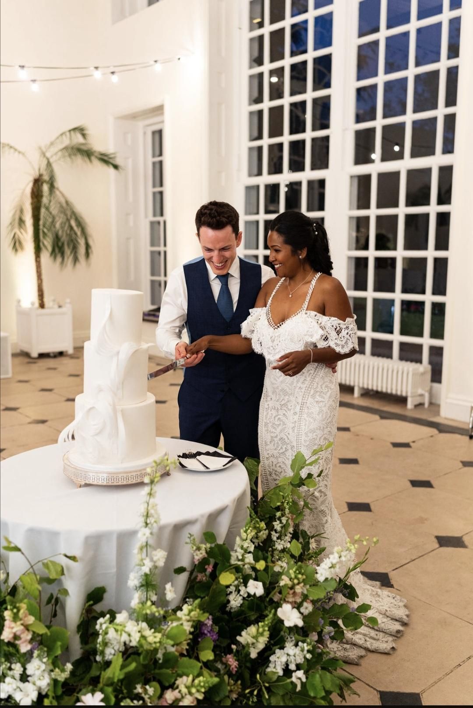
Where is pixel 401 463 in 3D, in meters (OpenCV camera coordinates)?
(1.21, 0.80, 4.64)

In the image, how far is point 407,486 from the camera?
4.18 m

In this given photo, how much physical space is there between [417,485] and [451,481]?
0.26m

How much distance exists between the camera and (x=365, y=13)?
6.40 meters

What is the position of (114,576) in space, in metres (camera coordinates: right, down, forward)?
(-0.33, 0.60, 1.71)

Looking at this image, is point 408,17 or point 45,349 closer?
point 408,17

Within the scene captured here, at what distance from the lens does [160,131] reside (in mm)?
9586

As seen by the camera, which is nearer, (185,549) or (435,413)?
(185,549)

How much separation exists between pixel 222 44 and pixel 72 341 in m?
4.61

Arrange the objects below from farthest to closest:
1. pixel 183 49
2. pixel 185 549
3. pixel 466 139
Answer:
pixel 183 49, pixel 466 139, pixel 185 549

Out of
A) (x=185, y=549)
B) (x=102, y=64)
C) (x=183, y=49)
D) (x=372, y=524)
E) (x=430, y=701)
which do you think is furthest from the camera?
(x=102, y=64)

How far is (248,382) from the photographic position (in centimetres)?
272

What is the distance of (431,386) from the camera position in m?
6.34

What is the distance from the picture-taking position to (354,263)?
6.92 meters

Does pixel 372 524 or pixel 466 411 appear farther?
pixel 466 411

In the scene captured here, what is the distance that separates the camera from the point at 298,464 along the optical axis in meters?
2.15

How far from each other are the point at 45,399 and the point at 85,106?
5331 mm

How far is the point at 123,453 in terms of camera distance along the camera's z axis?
6.22 feet

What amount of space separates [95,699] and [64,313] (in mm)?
8094

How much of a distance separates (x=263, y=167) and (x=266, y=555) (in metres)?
6.46

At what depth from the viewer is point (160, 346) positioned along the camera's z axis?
262 centimetres

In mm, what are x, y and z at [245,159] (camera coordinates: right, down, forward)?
(118, -2447, 7984)

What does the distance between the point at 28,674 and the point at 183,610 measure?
408 millimetres
